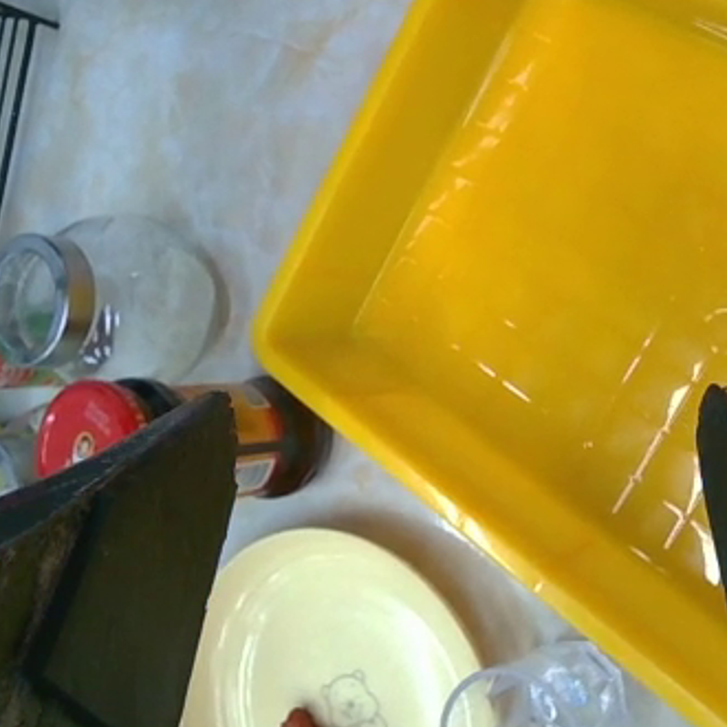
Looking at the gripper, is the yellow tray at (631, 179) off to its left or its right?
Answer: Right
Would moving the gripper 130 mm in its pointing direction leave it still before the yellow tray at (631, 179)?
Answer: Yes
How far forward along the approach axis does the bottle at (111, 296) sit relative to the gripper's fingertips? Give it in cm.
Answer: 20.1 cm
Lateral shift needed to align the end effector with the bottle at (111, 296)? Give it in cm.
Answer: 19.0 cm left
